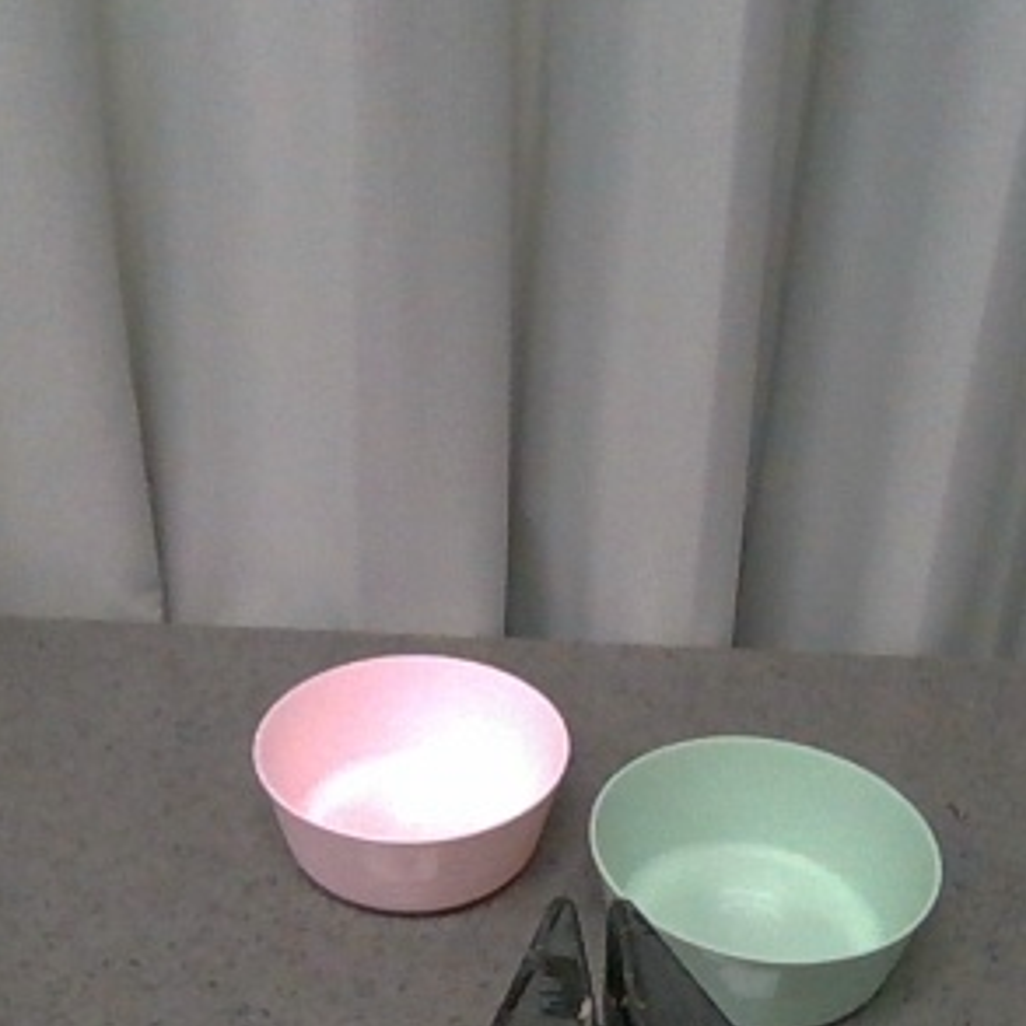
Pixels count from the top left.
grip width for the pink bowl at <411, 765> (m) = 0.12
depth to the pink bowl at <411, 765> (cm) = 59
